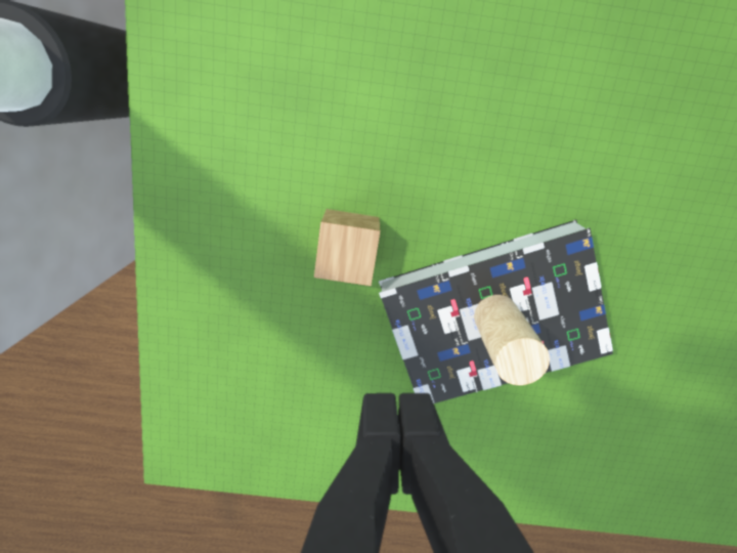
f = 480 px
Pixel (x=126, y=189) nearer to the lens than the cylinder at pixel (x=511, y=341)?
no
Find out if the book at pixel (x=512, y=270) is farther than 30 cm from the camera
yes
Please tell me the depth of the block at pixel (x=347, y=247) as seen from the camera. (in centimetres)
around 38.7 cm
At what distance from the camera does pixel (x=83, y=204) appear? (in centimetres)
around 91.3 cm
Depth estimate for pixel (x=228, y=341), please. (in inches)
around 18.5 in
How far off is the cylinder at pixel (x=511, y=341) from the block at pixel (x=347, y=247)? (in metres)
around 0.144 m
